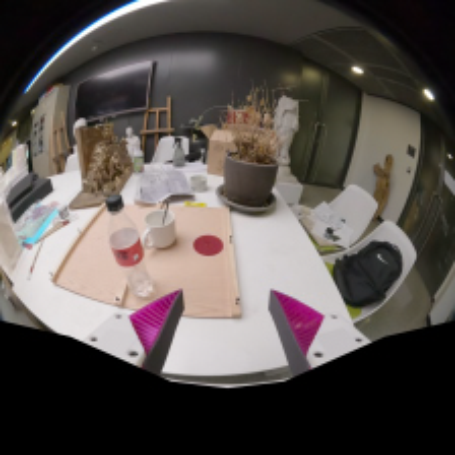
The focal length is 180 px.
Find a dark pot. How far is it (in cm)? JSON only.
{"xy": [244, 183], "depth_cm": 65.2}
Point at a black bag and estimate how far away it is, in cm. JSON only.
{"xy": [362, 279], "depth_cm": 68.9}
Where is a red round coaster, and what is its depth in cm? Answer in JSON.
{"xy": [206, 244], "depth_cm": 53.1}
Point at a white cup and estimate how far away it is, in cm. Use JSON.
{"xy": [159, 234], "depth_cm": 45.3}
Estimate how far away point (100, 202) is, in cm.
63.5
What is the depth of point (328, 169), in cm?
325.1
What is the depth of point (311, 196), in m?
2.945
